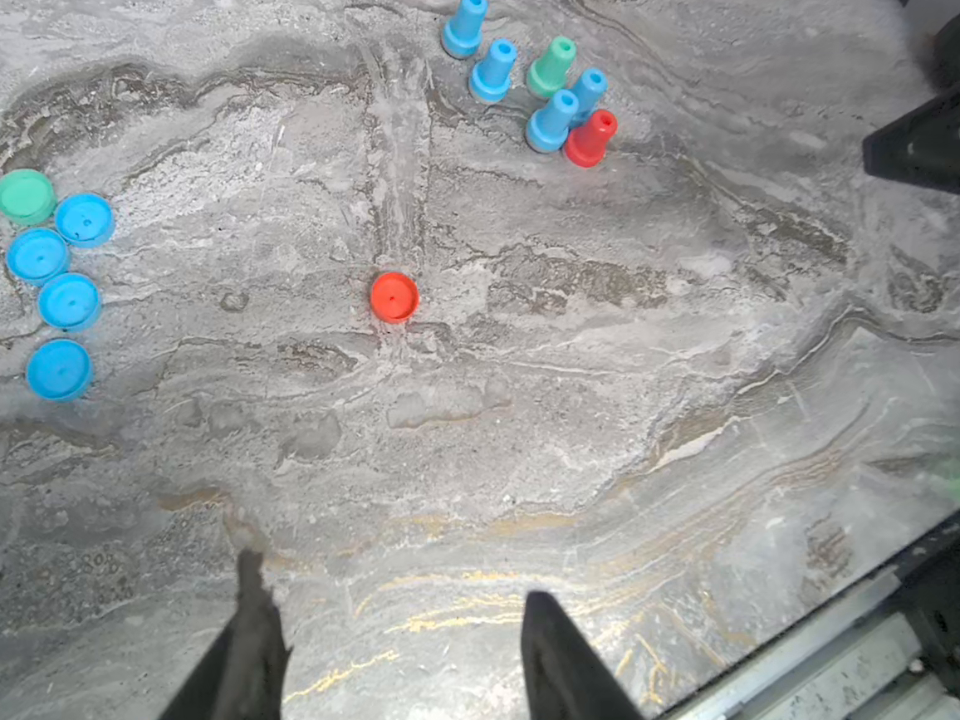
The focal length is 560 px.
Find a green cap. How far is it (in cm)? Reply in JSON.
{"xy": [24, 195], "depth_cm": 27.9}
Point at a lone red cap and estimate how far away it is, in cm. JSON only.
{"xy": [395, 296], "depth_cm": 30.8}
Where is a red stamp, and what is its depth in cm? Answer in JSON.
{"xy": [592, 139], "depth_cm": 34.6}
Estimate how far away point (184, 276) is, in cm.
28.8
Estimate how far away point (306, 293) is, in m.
0.299
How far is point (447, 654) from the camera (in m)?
0.256
